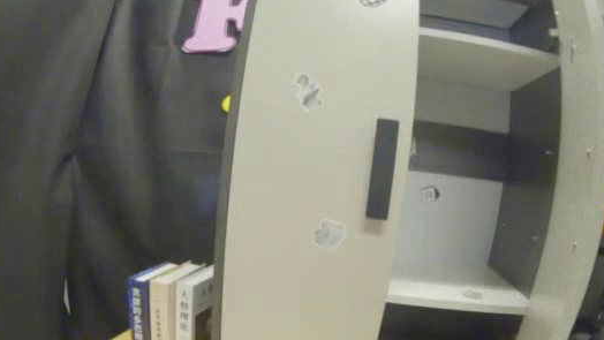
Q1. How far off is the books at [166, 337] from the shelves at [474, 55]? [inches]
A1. The distance is about 32.4 in.

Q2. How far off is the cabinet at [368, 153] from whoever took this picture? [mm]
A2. Depth: 510 mm.

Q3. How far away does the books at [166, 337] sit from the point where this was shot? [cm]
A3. About 61.2 cm from the camera.

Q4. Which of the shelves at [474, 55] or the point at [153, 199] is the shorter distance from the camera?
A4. The shelves at [474, 55] is nearer the lens.

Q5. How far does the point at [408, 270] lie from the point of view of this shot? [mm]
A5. Depth: 663 mm.

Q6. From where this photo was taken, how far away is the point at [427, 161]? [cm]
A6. 77.1 cm.

